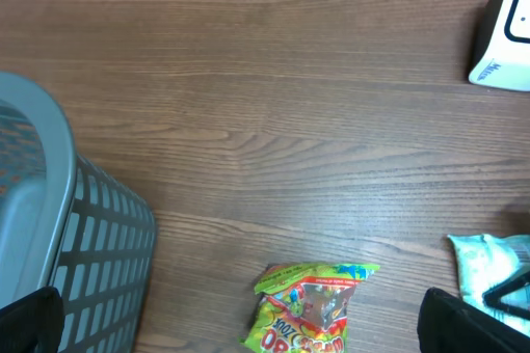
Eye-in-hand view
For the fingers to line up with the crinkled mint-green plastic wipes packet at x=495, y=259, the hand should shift 30 cm right.
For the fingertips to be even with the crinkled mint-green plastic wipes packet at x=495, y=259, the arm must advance 24 cm.
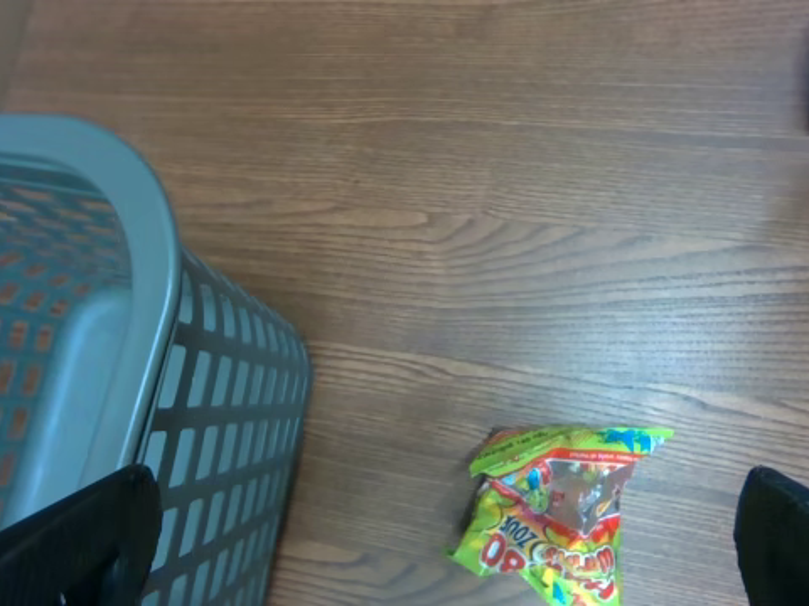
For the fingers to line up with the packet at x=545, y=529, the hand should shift 7 cm right.
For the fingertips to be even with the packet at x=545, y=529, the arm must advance 21 cm.
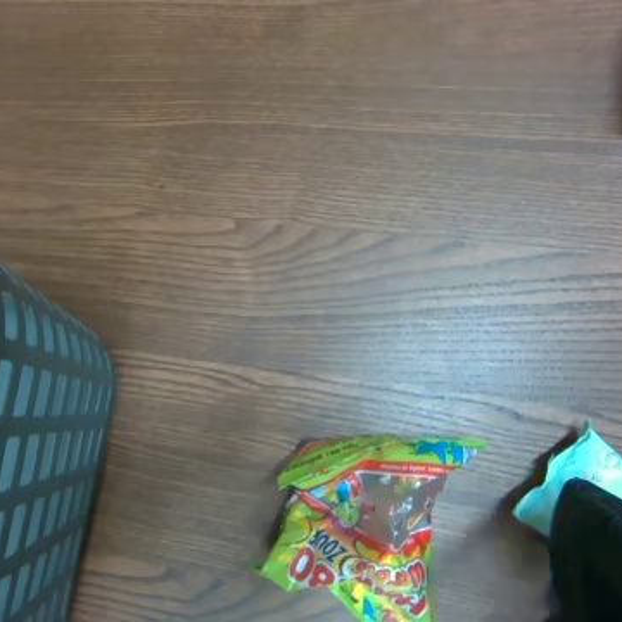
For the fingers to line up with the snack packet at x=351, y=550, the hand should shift 7 cm right.
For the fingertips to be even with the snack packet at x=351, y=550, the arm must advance 20 cm.
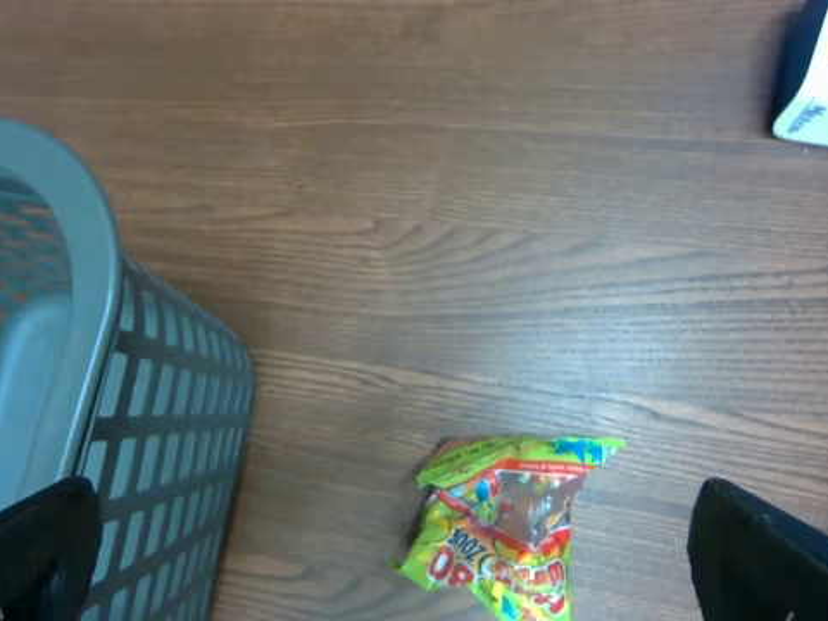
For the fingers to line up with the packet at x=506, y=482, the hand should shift 8 cm right.
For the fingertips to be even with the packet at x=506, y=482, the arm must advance 23 cm.
